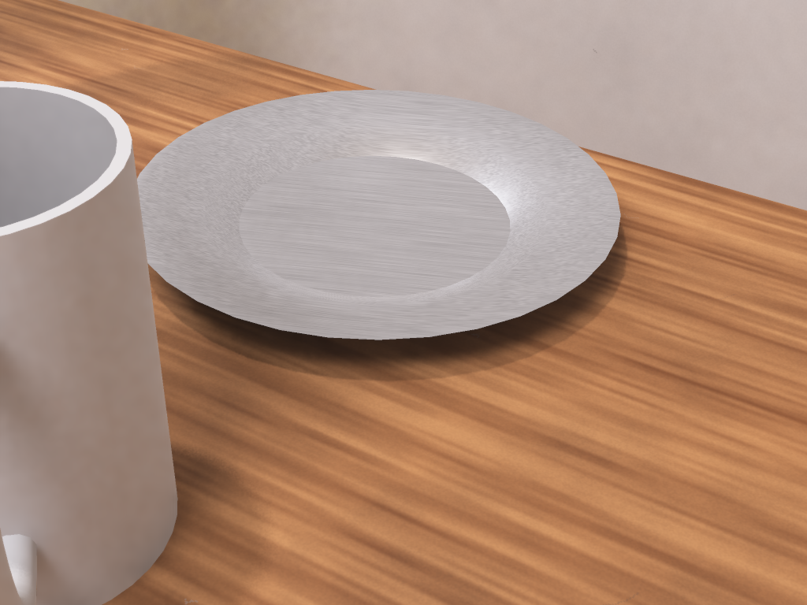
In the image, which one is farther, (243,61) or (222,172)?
(243,61)

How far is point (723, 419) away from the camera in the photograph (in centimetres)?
33.3

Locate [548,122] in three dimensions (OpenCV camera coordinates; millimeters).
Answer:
(73, -90, 588)

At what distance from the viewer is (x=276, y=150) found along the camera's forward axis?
0.44 metres

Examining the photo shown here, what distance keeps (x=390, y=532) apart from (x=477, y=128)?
20.3 centimetres

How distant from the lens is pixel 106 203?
0.753 feet

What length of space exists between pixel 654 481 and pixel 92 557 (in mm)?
145

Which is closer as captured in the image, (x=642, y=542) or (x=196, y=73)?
(x=642, y=542)

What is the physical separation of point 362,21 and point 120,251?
15.99 inches

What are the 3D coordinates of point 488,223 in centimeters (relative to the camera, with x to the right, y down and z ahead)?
(3.0, -2.8, 41.0)

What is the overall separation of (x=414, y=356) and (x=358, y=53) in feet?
1.03

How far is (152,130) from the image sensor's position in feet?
1.55

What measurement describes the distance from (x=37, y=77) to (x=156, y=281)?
0.17m

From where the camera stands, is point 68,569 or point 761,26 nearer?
point 68,569

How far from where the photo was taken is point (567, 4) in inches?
21.70

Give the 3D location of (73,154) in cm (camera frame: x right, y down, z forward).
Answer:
(-7.5, -3.4, 26.9)

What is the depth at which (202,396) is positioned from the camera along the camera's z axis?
0.34m

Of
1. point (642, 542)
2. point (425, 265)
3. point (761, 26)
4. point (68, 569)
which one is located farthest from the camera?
point (761, 26)

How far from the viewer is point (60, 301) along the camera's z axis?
0.23 metres

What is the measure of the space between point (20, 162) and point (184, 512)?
0.314 feet

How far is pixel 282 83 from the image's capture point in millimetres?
511

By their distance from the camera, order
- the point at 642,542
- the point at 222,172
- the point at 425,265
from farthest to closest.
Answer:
the point at 222,172 > the point at 425,265 > the point at 642,542

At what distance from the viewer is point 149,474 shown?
27.2 centimetres
